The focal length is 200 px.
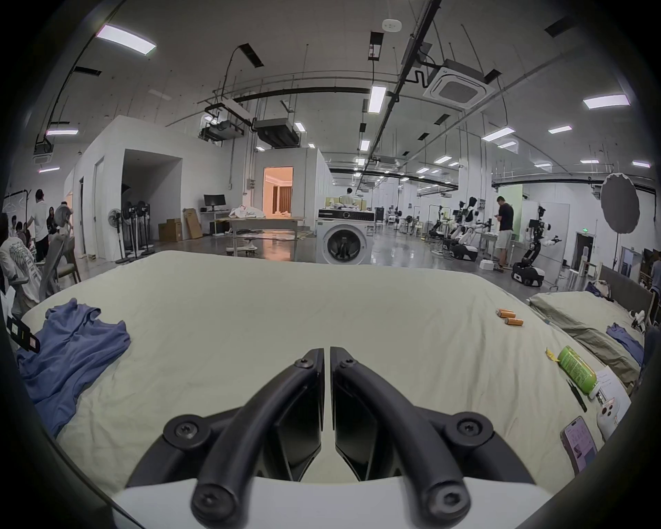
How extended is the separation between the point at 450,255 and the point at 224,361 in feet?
17.310

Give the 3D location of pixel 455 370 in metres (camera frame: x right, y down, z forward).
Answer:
(0.238, 0.200, 0.289)

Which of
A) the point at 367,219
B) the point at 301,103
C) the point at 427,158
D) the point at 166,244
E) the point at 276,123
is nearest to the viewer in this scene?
the point at 367,219

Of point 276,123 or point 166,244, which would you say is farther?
point 276,123

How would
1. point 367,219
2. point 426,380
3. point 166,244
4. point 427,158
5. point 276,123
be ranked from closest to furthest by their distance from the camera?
1. point 426,380
2. point 367,219
3. point 166,244
4. point 276,123
5. point 427,158

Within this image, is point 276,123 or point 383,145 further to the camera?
point 383,145

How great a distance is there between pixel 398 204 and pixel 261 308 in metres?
7.951

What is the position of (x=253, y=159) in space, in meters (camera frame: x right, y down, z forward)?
(-2.790, -3.792, 6.039)

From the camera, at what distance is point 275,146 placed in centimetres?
582.7

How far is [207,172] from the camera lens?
489.4 centimetres

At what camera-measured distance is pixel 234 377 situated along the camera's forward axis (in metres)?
0.266

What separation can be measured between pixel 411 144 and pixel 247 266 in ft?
32.046

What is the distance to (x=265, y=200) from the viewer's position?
272.88 inches

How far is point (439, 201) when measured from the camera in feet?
22.956

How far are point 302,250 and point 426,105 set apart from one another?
6889mm

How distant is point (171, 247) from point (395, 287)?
486.7cm

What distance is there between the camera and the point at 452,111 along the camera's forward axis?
4.865 metres

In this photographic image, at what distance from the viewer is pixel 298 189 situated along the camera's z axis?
255.11 inches

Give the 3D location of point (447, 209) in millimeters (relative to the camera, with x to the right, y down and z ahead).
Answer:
(4725, -2259, 6812)

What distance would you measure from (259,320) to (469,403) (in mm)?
470

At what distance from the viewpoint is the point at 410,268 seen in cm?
94.9

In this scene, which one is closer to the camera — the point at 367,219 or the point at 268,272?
the point at 268,272

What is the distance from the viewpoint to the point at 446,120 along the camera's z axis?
562.1 centimetres
